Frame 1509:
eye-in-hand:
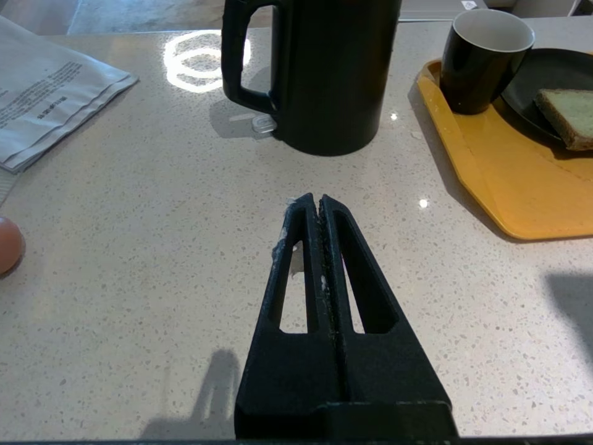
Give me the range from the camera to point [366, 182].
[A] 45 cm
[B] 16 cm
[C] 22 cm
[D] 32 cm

A

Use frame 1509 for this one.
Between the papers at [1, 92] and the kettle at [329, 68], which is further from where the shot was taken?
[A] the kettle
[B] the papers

B

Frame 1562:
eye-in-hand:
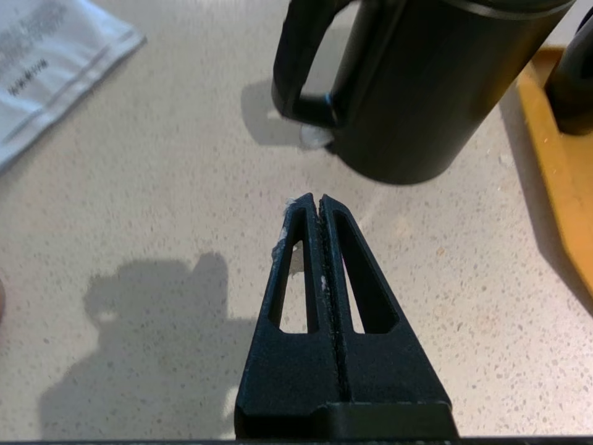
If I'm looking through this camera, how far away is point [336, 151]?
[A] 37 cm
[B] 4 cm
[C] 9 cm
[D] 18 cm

A

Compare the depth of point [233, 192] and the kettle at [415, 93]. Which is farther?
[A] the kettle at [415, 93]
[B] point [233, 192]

B

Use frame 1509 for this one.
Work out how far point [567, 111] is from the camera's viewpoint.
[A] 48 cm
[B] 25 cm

A

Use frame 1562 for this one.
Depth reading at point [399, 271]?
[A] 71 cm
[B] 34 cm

B

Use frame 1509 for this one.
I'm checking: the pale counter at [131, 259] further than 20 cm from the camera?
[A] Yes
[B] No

A

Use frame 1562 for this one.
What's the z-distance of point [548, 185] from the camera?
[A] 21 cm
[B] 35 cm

B

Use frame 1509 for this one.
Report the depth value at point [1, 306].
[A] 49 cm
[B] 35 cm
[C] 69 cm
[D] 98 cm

B

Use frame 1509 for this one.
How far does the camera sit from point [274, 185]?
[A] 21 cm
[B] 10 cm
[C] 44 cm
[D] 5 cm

C

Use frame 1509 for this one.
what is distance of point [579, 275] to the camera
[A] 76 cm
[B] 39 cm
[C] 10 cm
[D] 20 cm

B

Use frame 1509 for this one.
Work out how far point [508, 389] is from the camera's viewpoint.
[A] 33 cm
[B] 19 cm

A

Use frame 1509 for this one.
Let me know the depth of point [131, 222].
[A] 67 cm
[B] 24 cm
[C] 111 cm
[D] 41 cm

D

